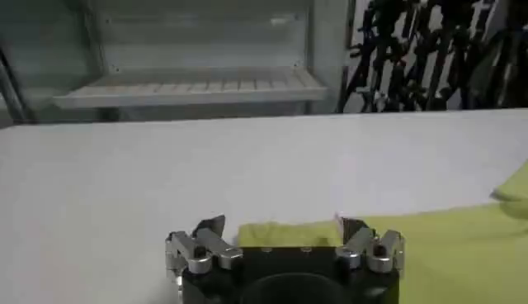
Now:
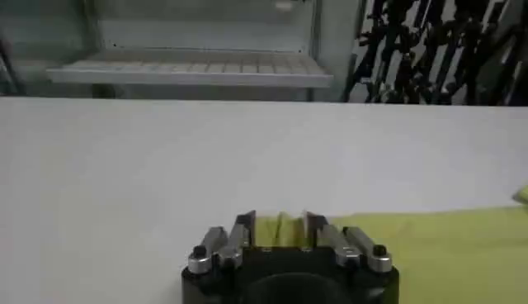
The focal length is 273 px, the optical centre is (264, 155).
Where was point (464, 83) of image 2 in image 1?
[458, 88]
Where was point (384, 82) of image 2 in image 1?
[378, 90]
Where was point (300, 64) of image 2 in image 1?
[296, 77]
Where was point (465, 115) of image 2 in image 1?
[453, 119]
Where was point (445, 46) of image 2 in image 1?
[436, 53]
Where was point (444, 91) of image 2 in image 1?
[438, 96]
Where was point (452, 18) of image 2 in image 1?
[439, 26]
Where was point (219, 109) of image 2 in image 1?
[218, 126]
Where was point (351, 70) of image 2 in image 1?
[345, 81]
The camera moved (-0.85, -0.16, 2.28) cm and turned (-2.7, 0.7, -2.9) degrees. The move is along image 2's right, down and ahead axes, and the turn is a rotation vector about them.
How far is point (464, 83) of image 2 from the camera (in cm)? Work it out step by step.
In image 1: (458, 88)
Lens distortion: small
Corrected for the turn = (458, 88) rotated by (2.7, -0.7, 2.9) degrees = (459, 85)
Disparity in x = 459 − 464 = -5 px, too small to triangulate
Depth by eye ≈ 119.1 cm
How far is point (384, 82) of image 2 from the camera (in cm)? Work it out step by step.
In image 1: (378, 90)
Lens distortion: small
Corrected for the turn = (378, 90) rotated by (2.7, -0.7, 2.9) degrees = (379, 82)
Disparity in x = 379 − 384 = -5 px, too small to triangulate
Depth by eye ≈ 101.4 cm
